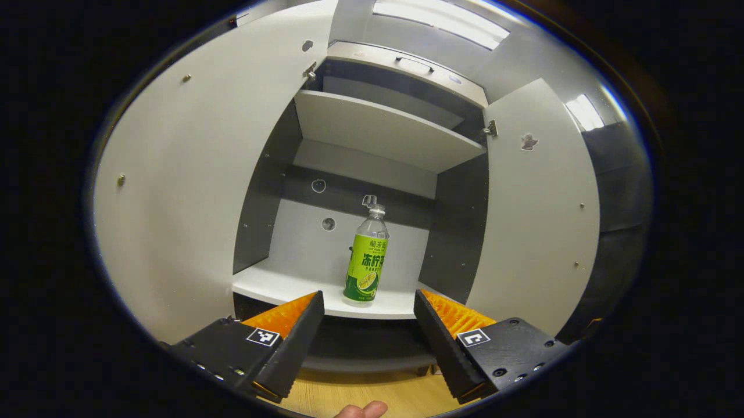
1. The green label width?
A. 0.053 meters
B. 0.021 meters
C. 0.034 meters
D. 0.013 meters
A
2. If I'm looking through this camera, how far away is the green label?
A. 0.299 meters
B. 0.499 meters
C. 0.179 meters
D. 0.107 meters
A
